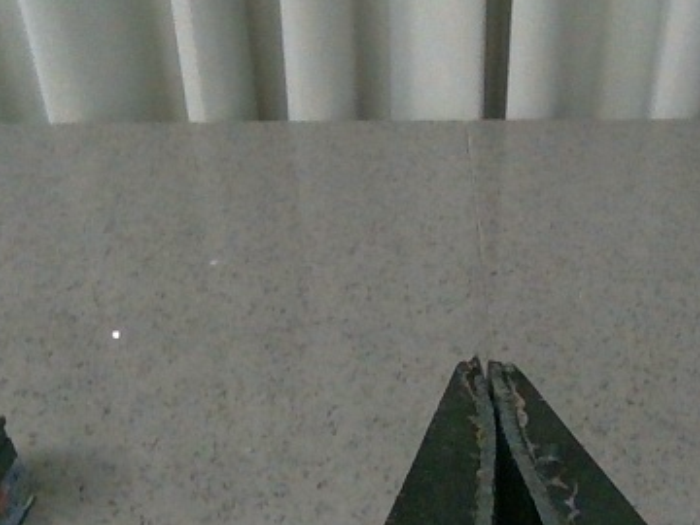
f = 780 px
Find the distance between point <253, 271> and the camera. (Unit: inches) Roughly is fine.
18 inches
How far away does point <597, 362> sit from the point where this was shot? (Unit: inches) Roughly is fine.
15 inches
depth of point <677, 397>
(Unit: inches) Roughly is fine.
14 inches
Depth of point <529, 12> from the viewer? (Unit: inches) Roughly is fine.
23 inches
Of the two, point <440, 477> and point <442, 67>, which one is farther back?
Point <442, 67>
